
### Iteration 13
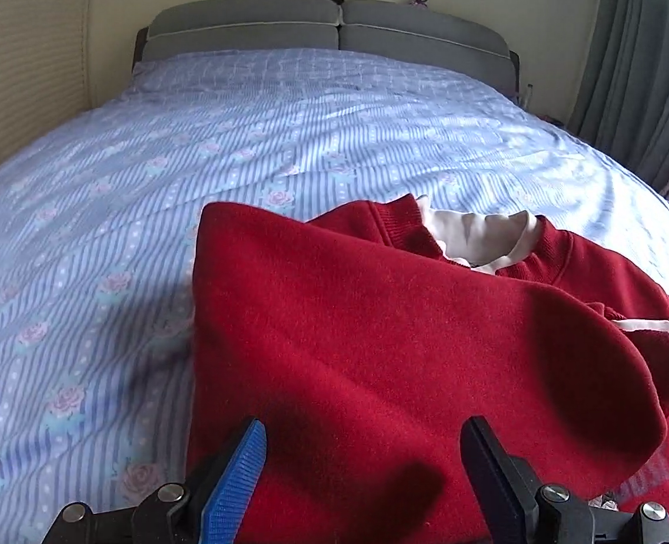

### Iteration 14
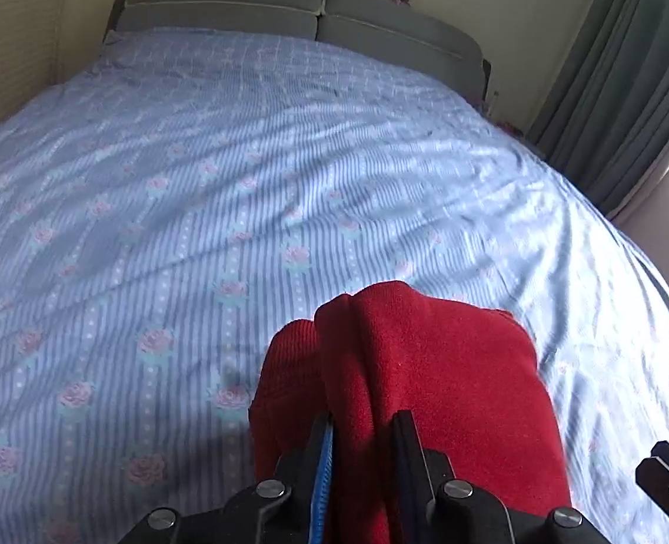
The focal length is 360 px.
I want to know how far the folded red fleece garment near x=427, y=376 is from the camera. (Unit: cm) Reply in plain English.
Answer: It's about 13.8 cm away.
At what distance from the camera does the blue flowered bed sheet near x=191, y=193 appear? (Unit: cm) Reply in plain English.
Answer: I'd estimate 35.1 cm.
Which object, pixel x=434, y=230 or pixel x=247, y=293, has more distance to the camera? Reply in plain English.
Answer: Pixel x=434, y=230 is the farther one.
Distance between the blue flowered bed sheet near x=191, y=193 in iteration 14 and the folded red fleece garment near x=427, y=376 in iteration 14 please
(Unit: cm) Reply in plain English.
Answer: Around 30.9 cm.
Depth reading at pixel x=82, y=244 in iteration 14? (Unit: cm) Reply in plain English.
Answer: I'd estimate 26.7 cm.
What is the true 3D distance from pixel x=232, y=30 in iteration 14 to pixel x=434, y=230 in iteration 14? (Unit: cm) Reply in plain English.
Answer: 138.3 cm
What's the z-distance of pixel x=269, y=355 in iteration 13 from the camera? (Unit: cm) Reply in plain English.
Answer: That's 12.7 cm.
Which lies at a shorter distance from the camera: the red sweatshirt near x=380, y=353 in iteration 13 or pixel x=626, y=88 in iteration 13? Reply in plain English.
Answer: The red sweatshirt near x=380, y=353 in iteration 13 is in front.
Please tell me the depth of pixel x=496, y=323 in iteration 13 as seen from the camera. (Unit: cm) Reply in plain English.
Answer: I'd say 15.8 cm.
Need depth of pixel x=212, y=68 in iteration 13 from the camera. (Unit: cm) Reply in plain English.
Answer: The depth is 109.4 cm.
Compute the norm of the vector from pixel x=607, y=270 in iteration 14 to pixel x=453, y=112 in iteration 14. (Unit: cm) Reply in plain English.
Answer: They're about 84.6 cm apart.
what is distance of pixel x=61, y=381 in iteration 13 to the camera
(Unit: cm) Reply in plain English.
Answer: Approximately 14.5 cm.
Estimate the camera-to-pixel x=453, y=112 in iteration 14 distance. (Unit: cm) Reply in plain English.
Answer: 117.1 cm from the camera.
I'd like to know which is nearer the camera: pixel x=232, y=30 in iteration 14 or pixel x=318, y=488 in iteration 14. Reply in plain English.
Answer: Pixel x=318, y=488 in iteration 14, I think.
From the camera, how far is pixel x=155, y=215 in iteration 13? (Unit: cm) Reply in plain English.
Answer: Estimated at 26.3 cm.
